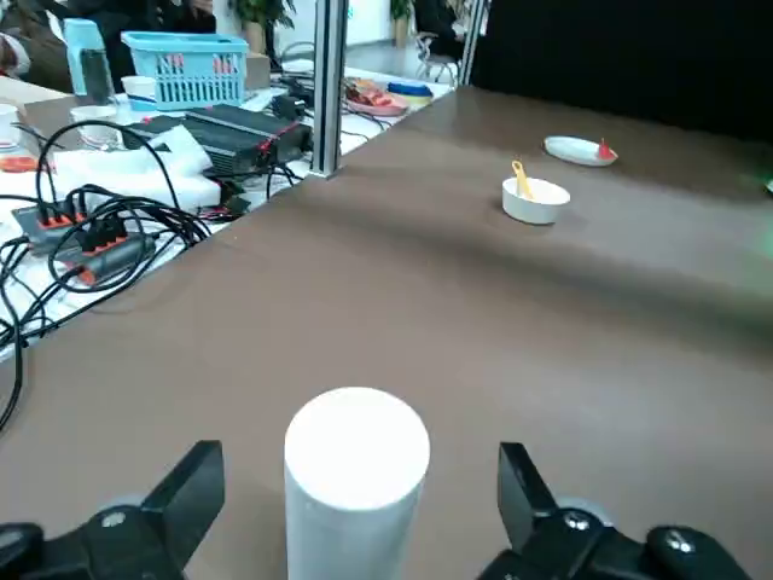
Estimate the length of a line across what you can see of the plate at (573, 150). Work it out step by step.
Physical span ≈ 17.5 cm
Edges: (545, 143), (614, 160)
Span in pixels = √((614 − 545)² + (160 − 143)²) = 71 px
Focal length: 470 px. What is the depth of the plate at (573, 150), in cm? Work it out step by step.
Depth = focal length × physical span ÷ span in pixels = 470 × 17.5 ÷ 71 = 115.8 cm
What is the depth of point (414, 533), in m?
0.34
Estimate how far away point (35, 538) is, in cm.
10.2
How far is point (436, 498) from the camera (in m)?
0.37
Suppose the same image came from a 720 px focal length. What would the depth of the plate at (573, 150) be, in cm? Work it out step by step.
Depth = focal length × physical span ÷ span in pixels = 720 × 17.5 ÷ 71 = 177.5 cm
